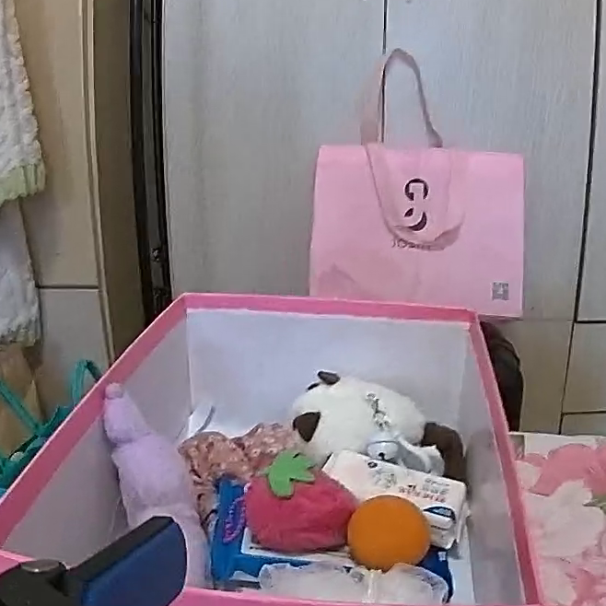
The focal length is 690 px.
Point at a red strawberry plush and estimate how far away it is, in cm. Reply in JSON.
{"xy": [295, 509], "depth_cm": 32.6}
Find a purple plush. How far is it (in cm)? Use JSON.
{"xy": [147, 472], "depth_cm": 32.4}
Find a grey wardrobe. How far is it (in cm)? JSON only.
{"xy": [465, 26], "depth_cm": 99.1}
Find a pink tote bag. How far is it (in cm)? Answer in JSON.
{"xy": [416, 228], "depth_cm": 99.9}
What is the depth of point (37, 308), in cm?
119.3
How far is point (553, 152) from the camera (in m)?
1.086
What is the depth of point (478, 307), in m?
0.999
